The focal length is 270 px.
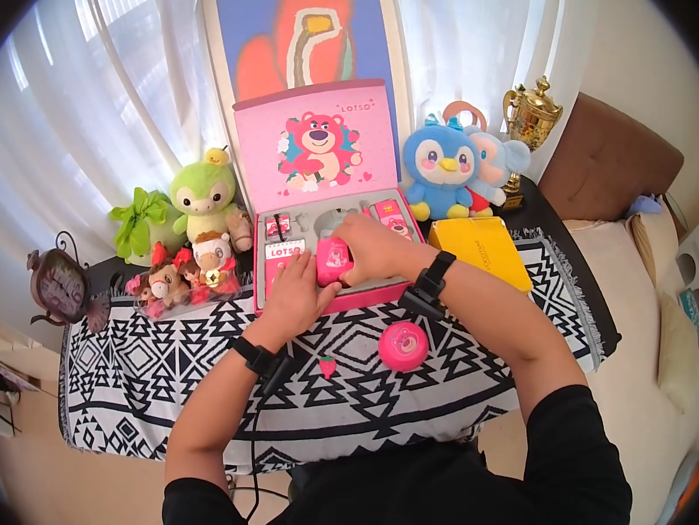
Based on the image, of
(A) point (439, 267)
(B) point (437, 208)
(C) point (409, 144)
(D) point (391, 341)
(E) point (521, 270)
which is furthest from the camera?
(B) point (437, 208)

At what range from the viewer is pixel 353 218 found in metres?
0.420

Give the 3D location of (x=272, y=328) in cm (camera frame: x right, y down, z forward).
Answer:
(-10.6, 8.9, 35.0)

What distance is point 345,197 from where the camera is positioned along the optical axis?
1.855 ft

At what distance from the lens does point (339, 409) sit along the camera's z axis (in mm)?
394

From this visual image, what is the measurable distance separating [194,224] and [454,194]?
564 mm

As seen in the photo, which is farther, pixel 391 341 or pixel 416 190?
pixel 416 190

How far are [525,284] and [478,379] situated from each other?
0.195m

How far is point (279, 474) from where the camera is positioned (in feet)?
2.842

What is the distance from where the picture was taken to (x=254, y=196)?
54.3 cm

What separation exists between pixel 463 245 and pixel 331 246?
0.250m

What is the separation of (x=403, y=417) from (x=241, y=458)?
29.6 centimetres

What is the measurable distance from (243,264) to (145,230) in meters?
0.237

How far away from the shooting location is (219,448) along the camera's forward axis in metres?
0.271

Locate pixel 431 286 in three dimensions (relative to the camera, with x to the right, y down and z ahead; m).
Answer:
(0.105, 0.030, 0.333)

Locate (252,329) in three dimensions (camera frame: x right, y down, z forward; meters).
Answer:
(-0.135, 0.093, 0.351)

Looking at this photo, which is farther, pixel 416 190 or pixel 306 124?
pixel 416 190

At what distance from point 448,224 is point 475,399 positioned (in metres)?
0.329

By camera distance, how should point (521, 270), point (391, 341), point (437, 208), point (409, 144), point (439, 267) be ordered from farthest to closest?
1. point (437, 208)
2. point (409, 144)
3. point (521, 270)
4. point (391, 341)
5. point (439, 267)

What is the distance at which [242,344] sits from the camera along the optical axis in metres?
0.343

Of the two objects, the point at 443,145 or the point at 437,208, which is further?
the point at 437,208

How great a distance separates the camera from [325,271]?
428mm

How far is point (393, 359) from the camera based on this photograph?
1.282 ft
